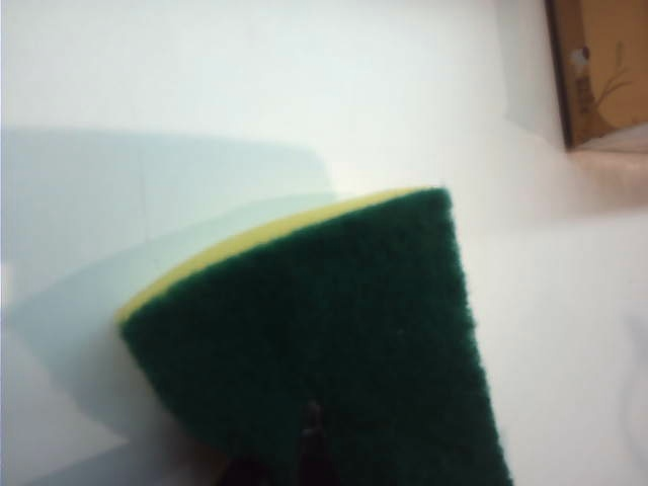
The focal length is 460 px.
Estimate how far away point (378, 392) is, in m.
0.09
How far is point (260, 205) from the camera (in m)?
0.11
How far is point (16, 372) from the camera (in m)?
0.09
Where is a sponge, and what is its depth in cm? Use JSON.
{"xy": [334, 306], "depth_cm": 8.9}
